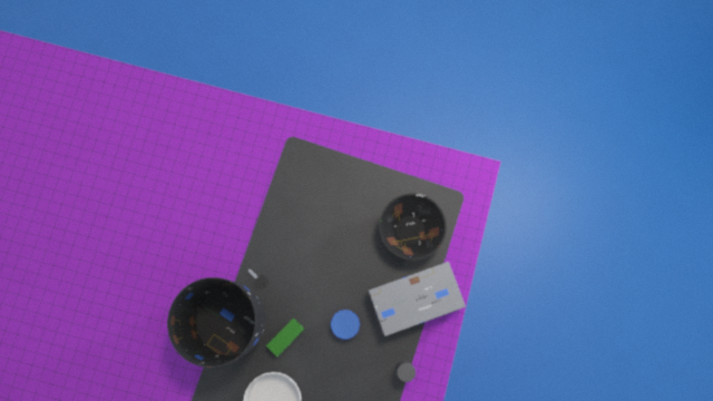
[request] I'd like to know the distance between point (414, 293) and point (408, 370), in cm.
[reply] 12.0
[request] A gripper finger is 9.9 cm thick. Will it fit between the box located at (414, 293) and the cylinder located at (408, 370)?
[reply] no
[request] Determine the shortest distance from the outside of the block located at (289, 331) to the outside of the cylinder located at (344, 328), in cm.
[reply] 4.5
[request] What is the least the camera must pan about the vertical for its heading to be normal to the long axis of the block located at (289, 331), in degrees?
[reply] 46
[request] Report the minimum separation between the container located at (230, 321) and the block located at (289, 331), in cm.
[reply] 1.4
